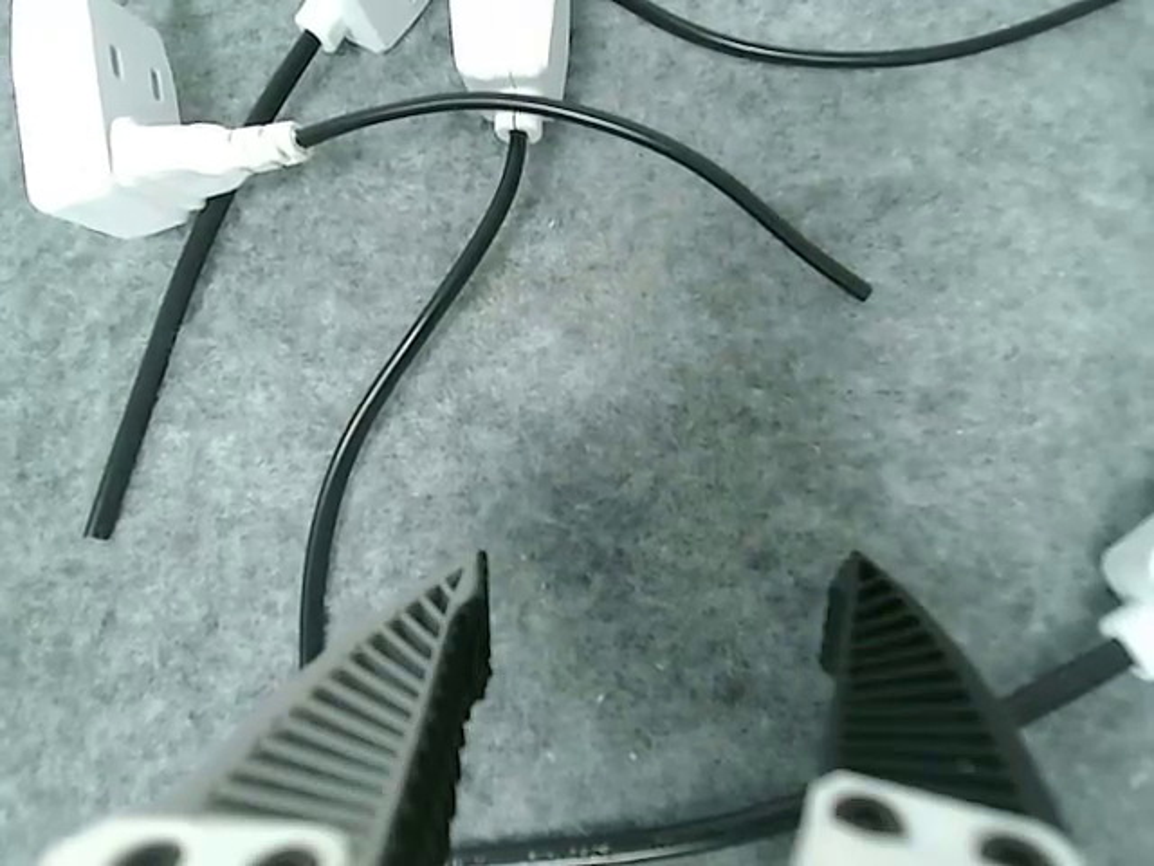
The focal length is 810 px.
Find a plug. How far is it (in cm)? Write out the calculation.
Pixel: (374, 26)
Edge pixels: (298, 27), (412, 27)
Apparent span = 412 - 298 = 114 px
Physical span ≈ 2.7 cm
Distance = focal length * physical span / apparent span = 810 * 2.7 / 114 = 19.2 cm
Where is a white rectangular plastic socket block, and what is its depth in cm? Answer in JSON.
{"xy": [91, 64], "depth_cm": 17.0}
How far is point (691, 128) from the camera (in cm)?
18.5
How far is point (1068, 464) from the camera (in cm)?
15.5
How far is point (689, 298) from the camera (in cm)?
17.5
